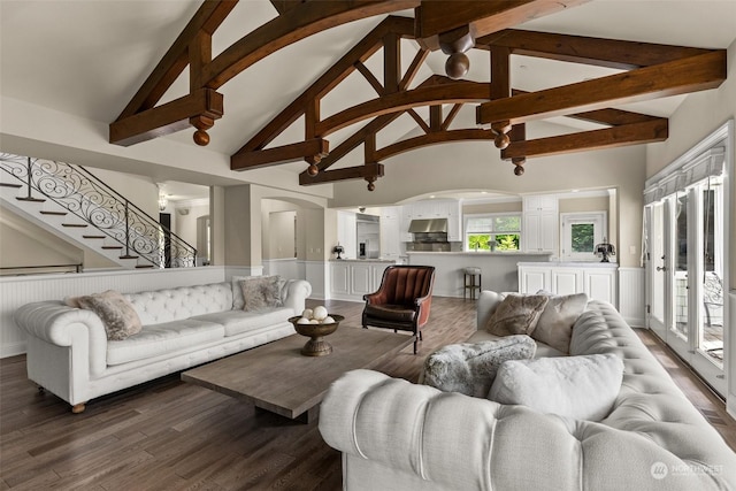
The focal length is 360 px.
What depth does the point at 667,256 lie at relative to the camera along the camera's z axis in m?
4.41

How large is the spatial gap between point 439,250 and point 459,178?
146 inches

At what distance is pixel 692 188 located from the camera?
3.51 metres

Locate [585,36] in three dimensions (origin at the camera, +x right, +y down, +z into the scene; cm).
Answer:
(188, -180, 310)

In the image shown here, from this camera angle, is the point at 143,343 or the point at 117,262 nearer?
the point at 143,343

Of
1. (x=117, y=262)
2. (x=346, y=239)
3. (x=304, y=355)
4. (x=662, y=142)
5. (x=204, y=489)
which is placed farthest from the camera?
(x=346, y=239)

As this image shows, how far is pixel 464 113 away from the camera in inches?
265

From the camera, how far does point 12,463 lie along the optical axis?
2.07 metres

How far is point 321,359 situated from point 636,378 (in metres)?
1.87

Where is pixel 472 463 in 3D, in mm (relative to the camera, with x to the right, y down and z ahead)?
(277, 582, 958)

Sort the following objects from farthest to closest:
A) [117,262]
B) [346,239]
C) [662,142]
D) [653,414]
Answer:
[346,239]
[117,262]
[662,142]
[653,414]

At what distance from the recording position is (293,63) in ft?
14.4

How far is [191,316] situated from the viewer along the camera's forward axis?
3.96 metres

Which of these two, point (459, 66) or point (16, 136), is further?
point (16, 136)

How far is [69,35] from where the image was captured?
2984 millimetres

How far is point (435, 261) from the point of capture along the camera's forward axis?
827 centimetres

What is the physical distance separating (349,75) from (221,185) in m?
2.83

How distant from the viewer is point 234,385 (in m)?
2.13

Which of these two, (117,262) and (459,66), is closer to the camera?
(459,66)

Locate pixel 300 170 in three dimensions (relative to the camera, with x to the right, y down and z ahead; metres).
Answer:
(-1.28, -1.42, 6.86)

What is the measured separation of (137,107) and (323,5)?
2.72 metres

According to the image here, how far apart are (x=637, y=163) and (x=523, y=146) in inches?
78.3

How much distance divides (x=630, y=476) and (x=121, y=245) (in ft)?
24.2
